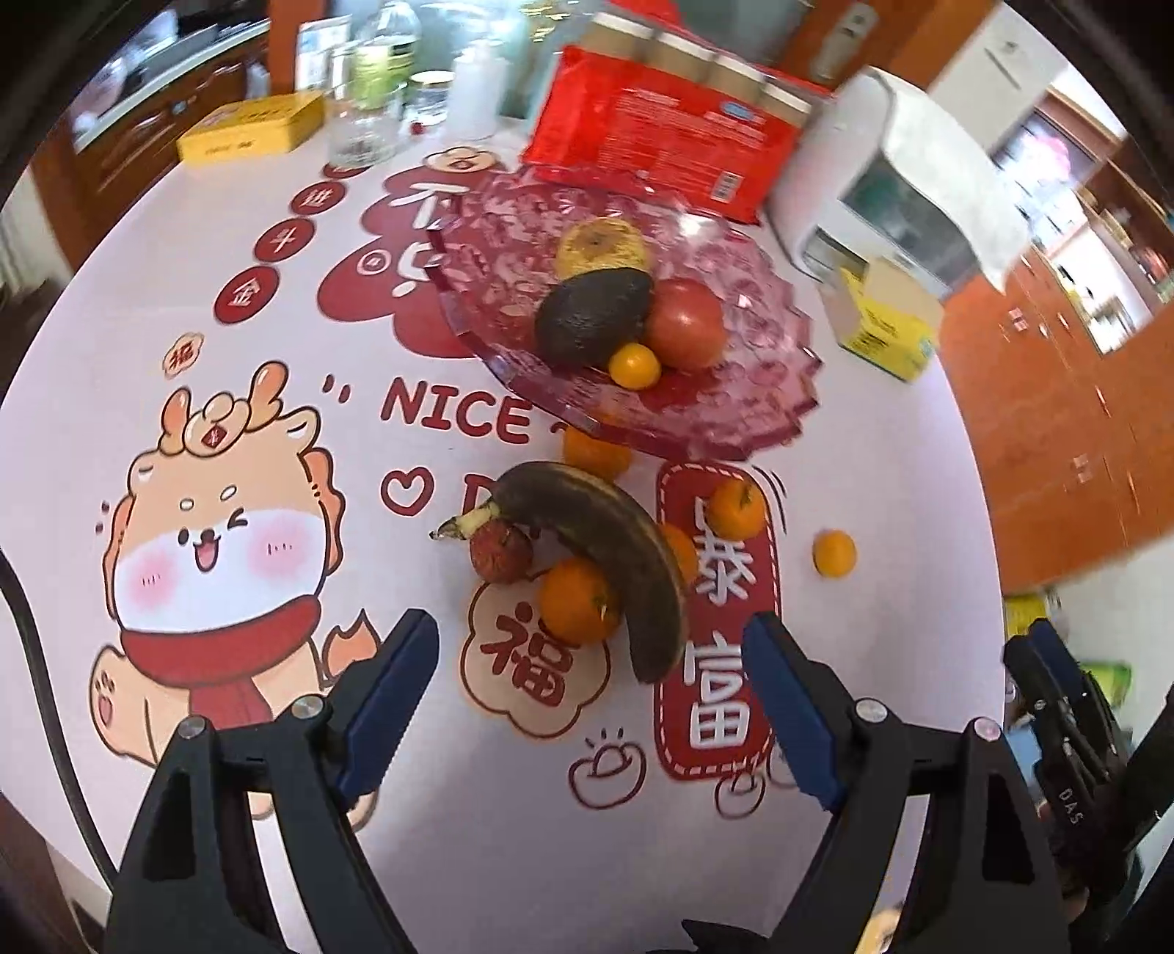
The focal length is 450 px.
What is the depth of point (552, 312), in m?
0.249
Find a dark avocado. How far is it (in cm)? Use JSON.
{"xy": [593, 312], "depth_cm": 24.5}
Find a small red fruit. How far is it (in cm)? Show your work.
Location: (499, 548)
Opposite edges: (500, 519), (500, 583)
Apparent span = 583 − 519 = 64 px
True span ≈ 3.2 cm
Depth = focal length × true span ÷ apparent span = 450 × 3.2 ÷ 64 = 22.5 cm
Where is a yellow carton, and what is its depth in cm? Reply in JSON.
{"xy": [886, 319], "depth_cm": 39.2}
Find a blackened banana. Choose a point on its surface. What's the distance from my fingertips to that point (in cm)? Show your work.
Where the fingertips would meet: at (583, 615), depth ≈ 13.1 cm
Blackened banana: at (588, 511), depth ≈ 20.3 cm
Ahead = object depth − fingertip depth = 20.3 − 13.1 = 7.2 cm
Right of the fingertips ≈ 0.2 cm
Down from the fingertips ≈ -2.9 cm
Straight-line distance = √(ahead² + right² + down²) = √(7.2² + 0.2² + (-2.9)²) = 7.8 cm
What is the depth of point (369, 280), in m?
0.280
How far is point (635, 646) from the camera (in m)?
0.212
